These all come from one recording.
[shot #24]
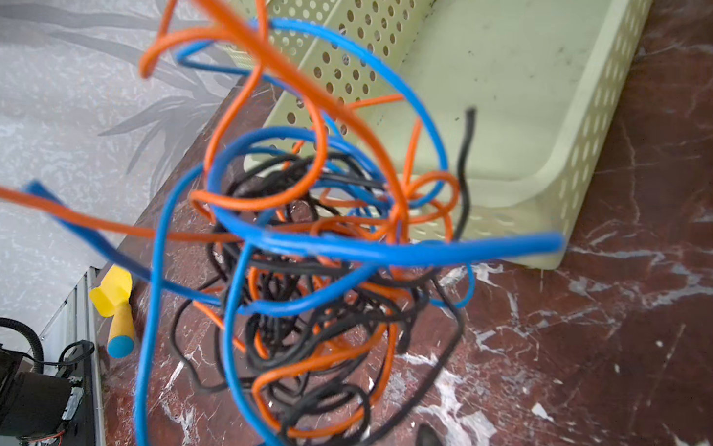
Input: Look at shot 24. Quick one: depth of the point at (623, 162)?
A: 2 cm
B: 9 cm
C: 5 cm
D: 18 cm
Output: D
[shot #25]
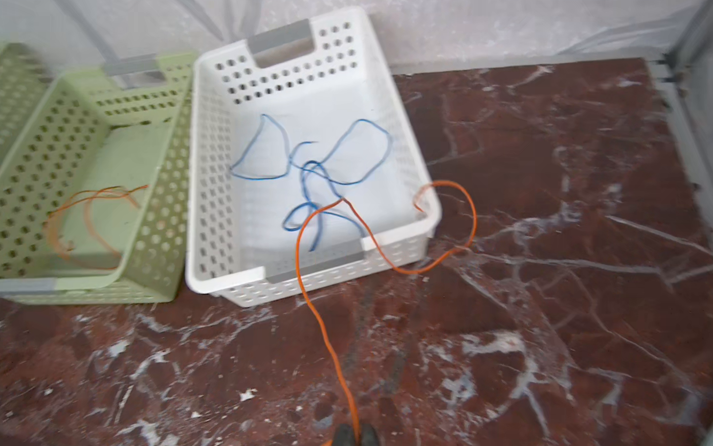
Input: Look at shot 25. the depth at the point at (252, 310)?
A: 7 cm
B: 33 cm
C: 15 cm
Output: B
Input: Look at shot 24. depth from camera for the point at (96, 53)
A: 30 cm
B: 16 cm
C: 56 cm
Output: C
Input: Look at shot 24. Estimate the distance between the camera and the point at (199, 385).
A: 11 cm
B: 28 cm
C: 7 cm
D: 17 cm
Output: B
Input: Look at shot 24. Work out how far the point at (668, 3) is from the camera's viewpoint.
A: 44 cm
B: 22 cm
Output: B
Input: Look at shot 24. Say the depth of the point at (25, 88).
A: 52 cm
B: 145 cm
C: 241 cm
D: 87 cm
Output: A
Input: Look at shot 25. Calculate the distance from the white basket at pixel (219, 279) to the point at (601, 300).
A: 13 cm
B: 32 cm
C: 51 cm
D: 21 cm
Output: B
